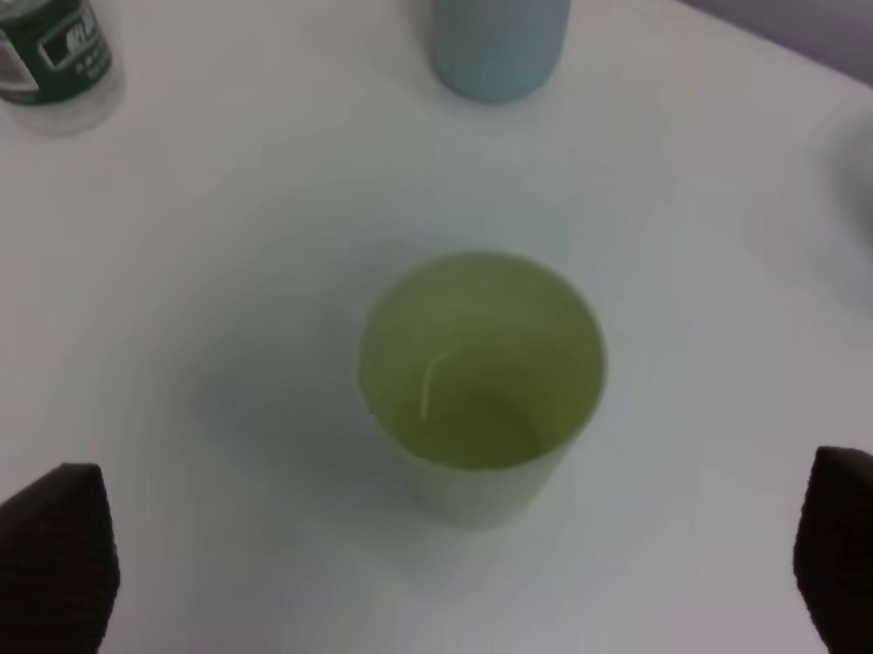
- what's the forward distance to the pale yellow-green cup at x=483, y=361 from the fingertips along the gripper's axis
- 18.1 centimetres
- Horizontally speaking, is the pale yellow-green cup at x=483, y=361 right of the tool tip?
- yes
